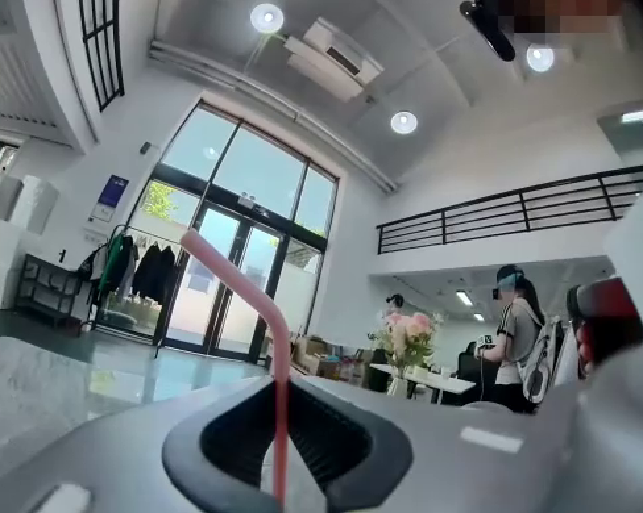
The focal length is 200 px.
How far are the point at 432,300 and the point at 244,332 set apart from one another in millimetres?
6121

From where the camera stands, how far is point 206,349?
8.655ft

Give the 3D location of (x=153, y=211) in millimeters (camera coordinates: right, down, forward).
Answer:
(-2497, -778, 2368)

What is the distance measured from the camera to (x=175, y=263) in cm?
242.7

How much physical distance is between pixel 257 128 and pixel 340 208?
2.51m

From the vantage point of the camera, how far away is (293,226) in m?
3.96

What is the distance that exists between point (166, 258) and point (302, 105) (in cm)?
422.1

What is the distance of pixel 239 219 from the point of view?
10.881 ft

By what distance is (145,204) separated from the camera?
90.23 inches

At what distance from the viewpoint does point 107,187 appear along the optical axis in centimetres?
172.9

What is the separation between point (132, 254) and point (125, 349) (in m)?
1.23

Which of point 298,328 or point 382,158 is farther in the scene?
point 382,158

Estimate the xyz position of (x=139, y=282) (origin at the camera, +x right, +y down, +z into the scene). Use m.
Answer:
(-2.275, 0.271, 1.855)

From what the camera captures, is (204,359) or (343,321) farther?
(343,321)

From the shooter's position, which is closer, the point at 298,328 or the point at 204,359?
the point at 204,359

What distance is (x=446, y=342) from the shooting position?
6.32 metres

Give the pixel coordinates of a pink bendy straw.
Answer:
(279,408)

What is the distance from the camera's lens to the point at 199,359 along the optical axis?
7.642 feet
